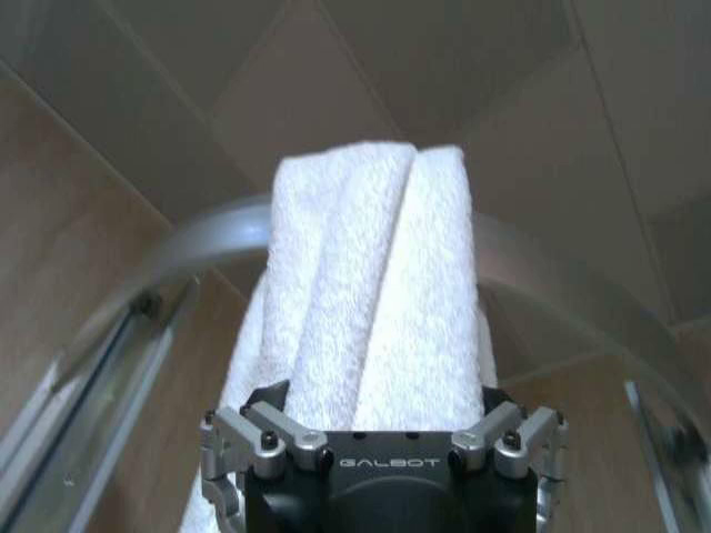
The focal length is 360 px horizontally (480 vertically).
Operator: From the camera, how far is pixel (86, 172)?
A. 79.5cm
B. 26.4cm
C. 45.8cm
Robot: A. 79.5cm
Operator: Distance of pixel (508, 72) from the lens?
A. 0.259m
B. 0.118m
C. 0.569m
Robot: C. 0.569m
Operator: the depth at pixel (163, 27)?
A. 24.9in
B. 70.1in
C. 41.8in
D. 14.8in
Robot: A. 24.9in
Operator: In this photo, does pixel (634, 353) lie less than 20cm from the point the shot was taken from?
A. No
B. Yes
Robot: A. No
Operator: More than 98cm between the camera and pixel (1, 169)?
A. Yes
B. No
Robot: B. No
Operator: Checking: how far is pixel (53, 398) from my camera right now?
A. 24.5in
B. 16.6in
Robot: A. 24.5in
